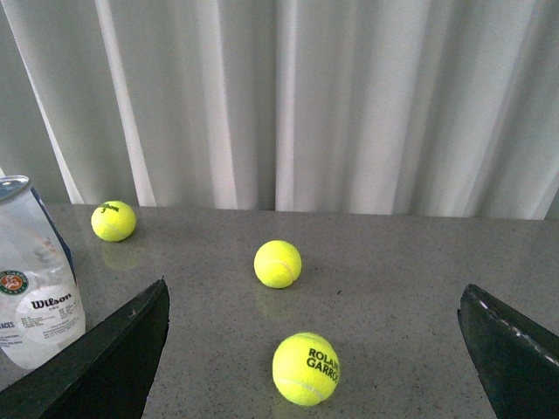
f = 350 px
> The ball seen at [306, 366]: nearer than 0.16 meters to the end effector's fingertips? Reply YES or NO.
NO
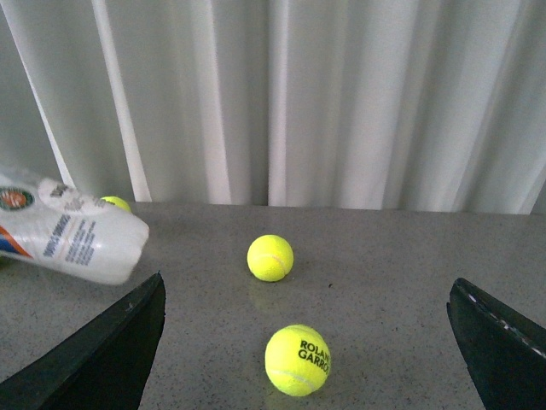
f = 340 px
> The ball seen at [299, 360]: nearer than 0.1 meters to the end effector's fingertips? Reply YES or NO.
NO
